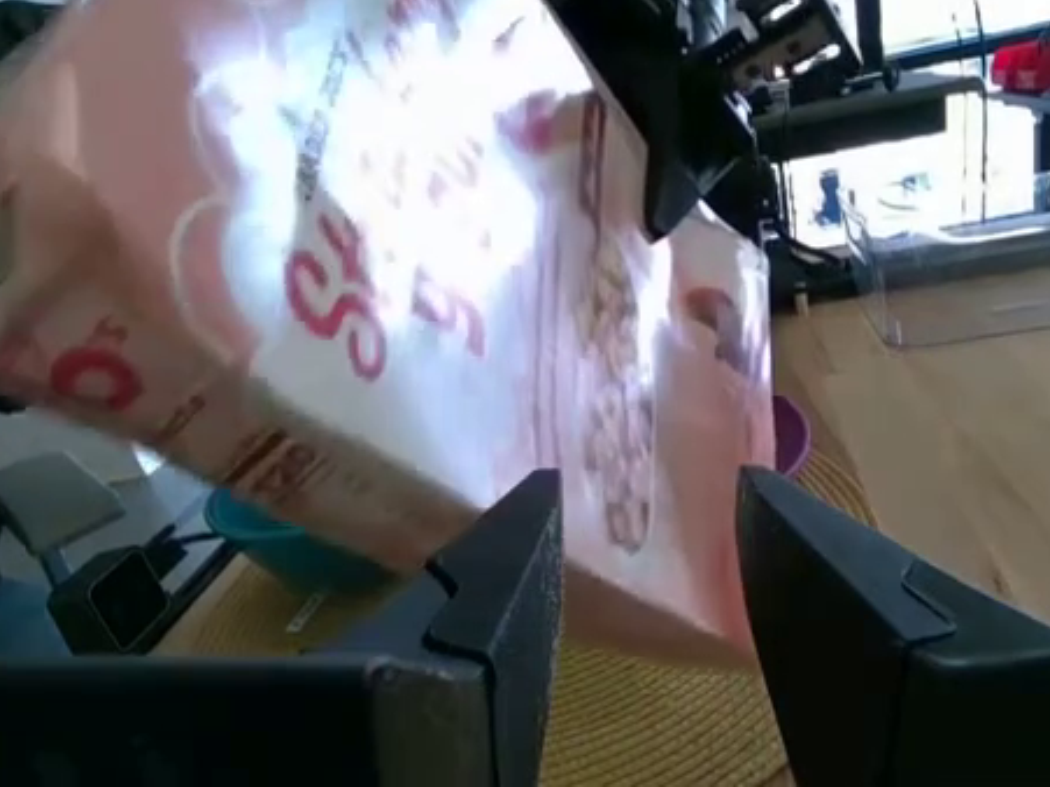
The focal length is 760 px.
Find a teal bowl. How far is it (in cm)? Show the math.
Pixel: (310, 564)
Opposite edges: (205, 515), (363, 590)
Size in the image = √((363 − 205)² + (590 − 515)²) = 175 px
Physical size ≈ 9.4 cm
Distance from the camera = focal length × physical size / size in the image = 760 × 9.4 / 175 = 40.8 cm
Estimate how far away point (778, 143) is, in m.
1.014
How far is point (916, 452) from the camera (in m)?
0.458
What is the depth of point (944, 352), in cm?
57.9
